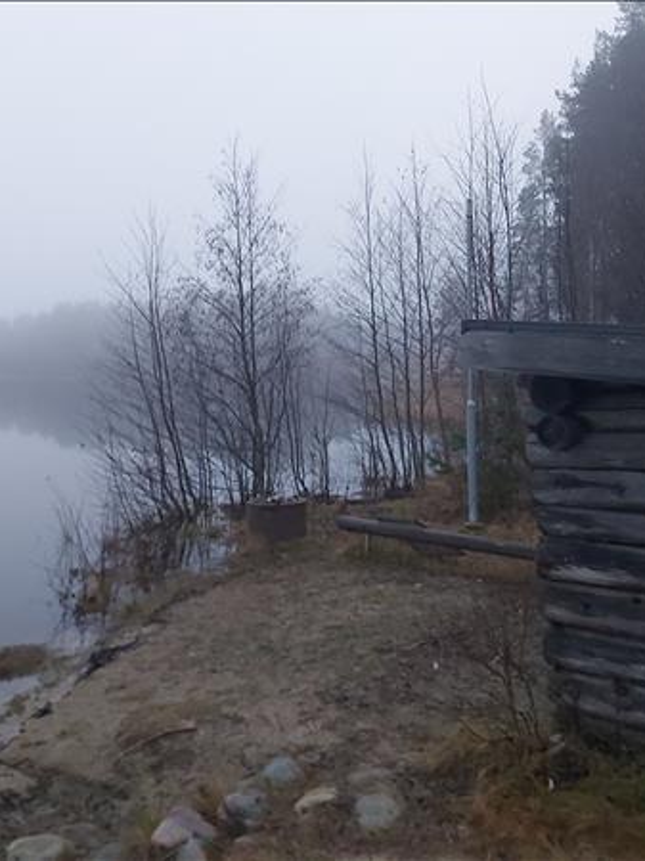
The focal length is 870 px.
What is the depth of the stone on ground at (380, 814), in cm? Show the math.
Endpoints: (353, 812), (401, 812)
True size ≈ 26.4 cm
Apparent size = 401 − 353 = 48 px
Depth = focal length × true size / apparent size = 870 × 26.4 / 48 = 478.5 cm
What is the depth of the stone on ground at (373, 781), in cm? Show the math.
Endpoints: (347, 780), (393, 777)
True size ≈ 27.9 cm
Apparent size = √((393 − 347)² + (780 − 777)²) = 46 px
Depth = focal length × true size / apparent size = 870 × 27.9 / 46 = 527.7 cm
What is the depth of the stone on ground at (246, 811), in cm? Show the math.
Endpoints: (220, 808), (266, 808)
True size ≈ 26.3 cm
Apparent size = 266 − 220 = 46 px
Depth = focal length × true size / apparent size = 870 × 26.3 / 46 = 497.4 cm
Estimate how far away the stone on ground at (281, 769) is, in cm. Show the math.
Endpoints: (261, 771), (302, 771)
True size ≈ 25.1 cm
Apparent size = 302 − 261 = 41 px
Depth = focal length × true size / apparent size = 870 × 25.1 / 41 = 532.6 cm
